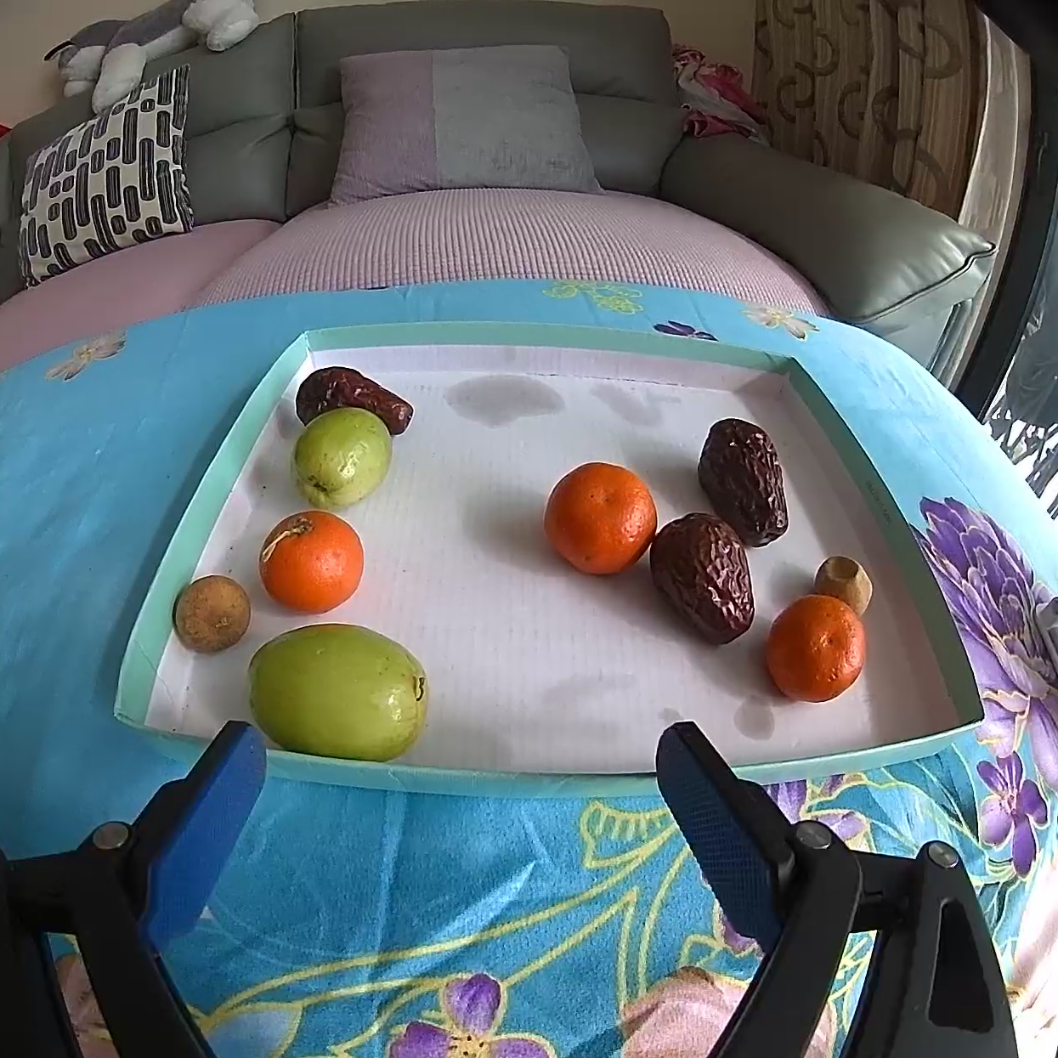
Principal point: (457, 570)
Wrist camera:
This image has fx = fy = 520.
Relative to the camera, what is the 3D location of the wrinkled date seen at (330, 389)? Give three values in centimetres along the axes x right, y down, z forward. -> [-5.8, -8.9, 22.2]
